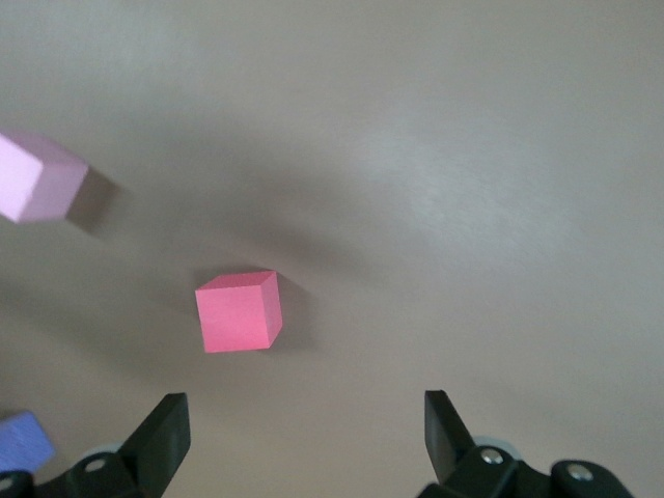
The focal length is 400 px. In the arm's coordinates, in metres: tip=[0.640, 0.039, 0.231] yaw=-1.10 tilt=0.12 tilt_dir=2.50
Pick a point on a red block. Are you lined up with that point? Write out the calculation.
Red block: at (240, 310)
Going straight down, the gripper lands at: (346, 270)
Offset right in the picture: about -0.087 m
Offset up in the picture: about -0.022 m
Picture right, in the arm's axes = (cos(yaw), sin(yaw)) = (cos(-1.10), sin(-1.10)) = (0.454, -0.891)
Picture up, in the arm's axes = (-sin(yaw), cos(yaw)) = (0.891, 0.454)
Move = offset right * picture right + offset up * picture up = -0.087 * (0.454, -0.891) + (-0.022) * (0.891, 0.454) = (-0.059, 0.068) m
Target = tip + move = (0.640, 0.039) + (-0.059, 0.068) = (0.581, 0.107) m
Length of the move = sqrt((-0.059)^2 + 0.068^2) = 0.090 m
Lined up (within 0.02 m)? 0.090 >= 0.02, so no
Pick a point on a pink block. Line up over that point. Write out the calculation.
Pink block: at (40, 176)
Going straight down, the gripper lands at: (346, 270)
Offset right in the picture: about -0.265 m
Offset up in the picture: about 0.094 m
Picture right, in the arm's axes = (cos(yaw), sin(yaw)) = (cos(-1.10), sin(-1.10)) = (0.454, -0.891)
Picture up, in the arm's axes = (-sin(yaw), cos(yaw)) = (0.891, 0.454)
Move = offset right * picture right + offset up * picture up = -0.265 * (0.454, -0.891) + 0.094 * (0.891, 0.454) = (-0.037, 0.279) m
Target = tip + move = (0.640, 0.039) + (-0.037, 0.279) = (0.603, 0.318) m
Length of the move = sqrt((-0.037)^2 + 0.279^2) = 0.281 m
Lined up before the move (within 0.02 m)? 0.281 >= 0.02, so no
